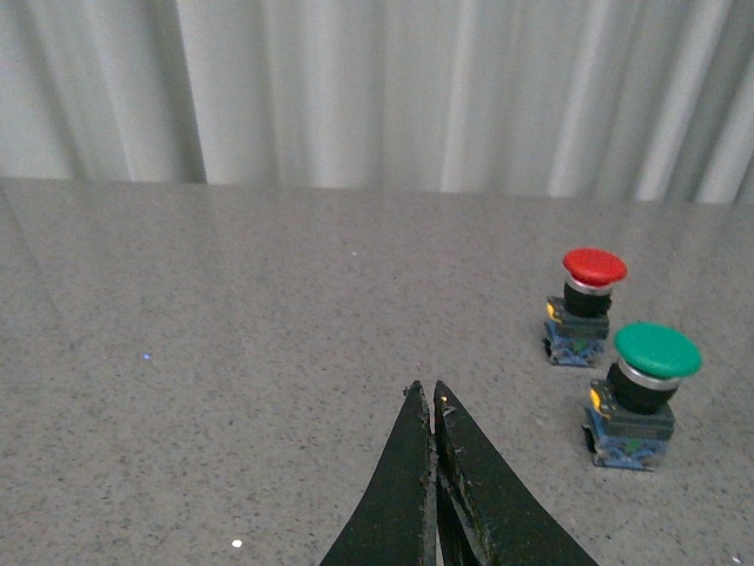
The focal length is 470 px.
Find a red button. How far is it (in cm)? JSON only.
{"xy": [595, 268], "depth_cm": 29.1}
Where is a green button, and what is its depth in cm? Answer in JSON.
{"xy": [655, 348], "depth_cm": 22.2}
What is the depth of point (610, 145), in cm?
59.5
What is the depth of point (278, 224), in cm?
51.9
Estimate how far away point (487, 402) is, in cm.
28.9
